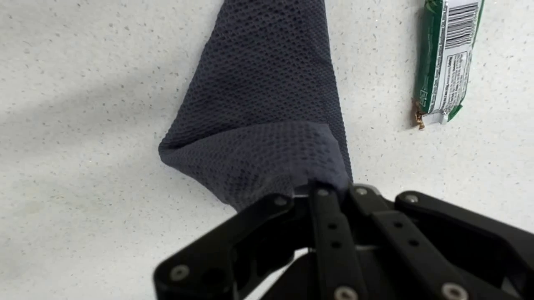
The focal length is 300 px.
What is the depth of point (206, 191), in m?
0.339
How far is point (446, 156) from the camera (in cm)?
33.9
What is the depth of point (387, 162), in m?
0.338
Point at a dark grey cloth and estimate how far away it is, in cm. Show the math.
Location: (271, 75)
Opposite edges: (176, 114), (336, 88)
Size in pixels = √((336 − 176)² + (114 − 88)²) = 162 px
True size ≈ 14.8 cm
Distance from the camera = focal length × true size / size in pixels = 300 × 14.8 / 162 = 27.4 cm
